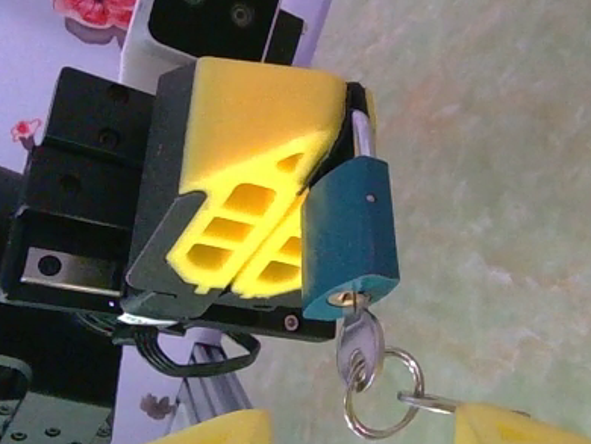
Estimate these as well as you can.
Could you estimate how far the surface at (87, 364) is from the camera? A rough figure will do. 27 cm
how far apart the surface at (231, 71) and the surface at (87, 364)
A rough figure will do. 18 cm
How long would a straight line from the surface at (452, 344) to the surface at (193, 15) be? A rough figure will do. 19 cm
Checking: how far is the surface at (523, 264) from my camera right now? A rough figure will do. 26 cm
